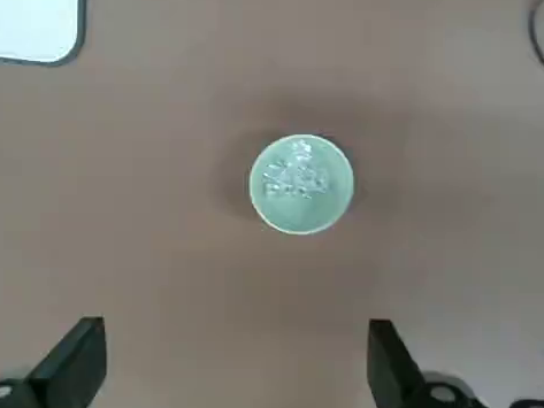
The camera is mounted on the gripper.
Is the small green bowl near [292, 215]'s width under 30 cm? yes
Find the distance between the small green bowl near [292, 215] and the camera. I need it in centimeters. 56.1 cm
